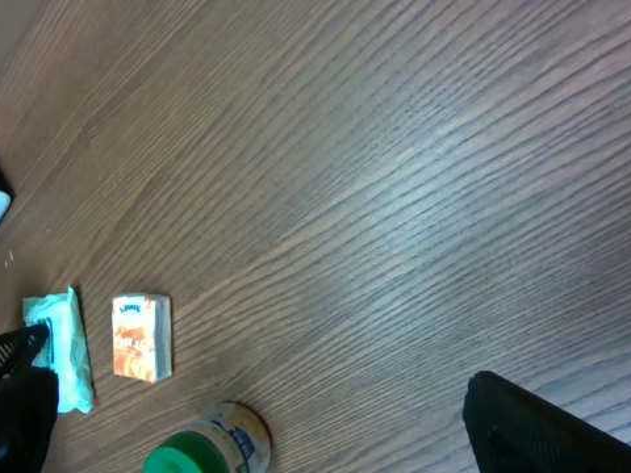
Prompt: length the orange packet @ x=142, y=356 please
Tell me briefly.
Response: Based on the photo, the length of the orange packet @ x=142, y=356 is estimated at 76 mm.

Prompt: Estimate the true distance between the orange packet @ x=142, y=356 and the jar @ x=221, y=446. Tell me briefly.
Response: Between the orange packet @ x=142, y=356 and the jar @ x=221, y=446, the distance is 116 mm.

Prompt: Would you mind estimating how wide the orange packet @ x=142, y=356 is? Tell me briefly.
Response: To grasp the orange packet @ x=142, y=356, the gripper must open about 54 mm.

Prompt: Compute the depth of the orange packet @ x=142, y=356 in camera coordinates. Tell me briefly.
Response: The depth of the orange packet @ x=142, y=356 is 381 mm.

